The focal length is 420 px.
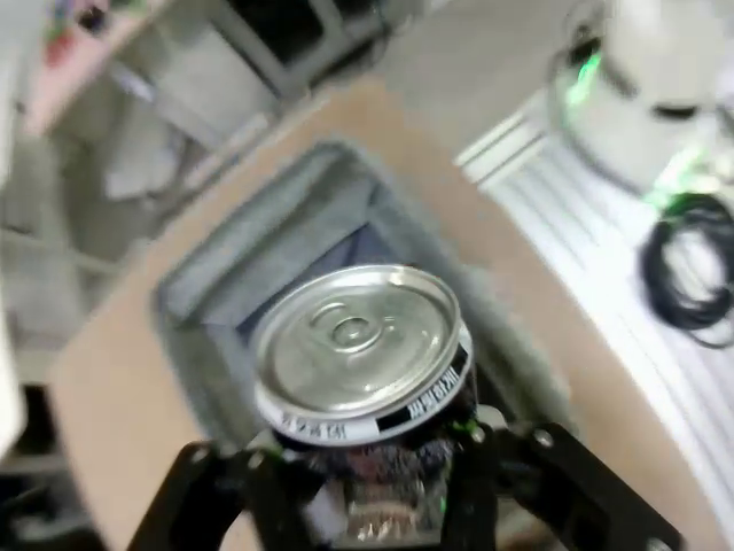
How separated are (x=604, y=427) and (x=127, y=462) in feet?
1.586

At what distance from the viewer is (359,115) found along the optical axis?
38.9 centimetres

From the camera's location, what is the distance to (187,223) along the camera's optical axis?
1.399 feet

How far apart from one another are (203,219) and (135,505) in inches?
13.34

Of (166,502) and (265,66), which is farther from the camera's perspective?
(265,66)

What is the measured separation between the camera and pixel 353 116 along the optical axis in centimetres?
39.1

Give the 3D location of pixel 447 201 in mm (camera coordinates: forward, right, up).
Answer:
(345, 68, 68)

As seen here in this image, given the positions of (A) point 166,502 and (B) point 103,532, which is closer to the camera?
(A) point 166,502

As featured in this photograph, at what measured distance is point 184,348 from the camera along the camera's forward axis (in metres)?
0.319

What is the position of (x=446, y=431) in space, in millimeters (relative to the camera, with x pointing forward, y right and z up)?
(104, 21, -39)

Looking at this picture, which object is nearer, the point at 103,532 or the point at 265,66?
the point at 103,532

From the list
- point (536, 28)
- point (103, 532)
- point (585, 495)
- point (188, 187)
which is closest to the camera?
point (585, 495)

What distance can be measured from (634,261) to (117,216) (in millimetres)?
1959

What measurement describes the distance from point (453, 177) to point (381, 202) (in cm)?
6.7

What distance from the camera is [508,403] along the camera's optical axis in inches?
11.40

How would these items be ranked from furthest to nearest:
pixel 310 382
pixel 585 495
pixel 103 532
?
1. pixel 103 532
2. pixel 310 382
3. pixel 585 495

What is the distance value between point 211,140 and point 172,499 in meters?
1.567

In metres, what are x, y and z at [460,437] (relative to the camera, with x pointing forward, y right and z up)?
(0.102, 0.024, -0.041)

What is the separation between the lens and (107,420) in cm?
41.3

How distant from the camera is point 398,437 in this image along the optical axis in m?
0.098

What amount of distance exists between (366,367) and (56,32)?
1.726 m

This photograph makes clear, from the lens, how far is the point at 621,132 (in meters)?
0.336

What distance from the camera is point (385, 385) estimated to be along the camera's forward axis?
0.102 meters
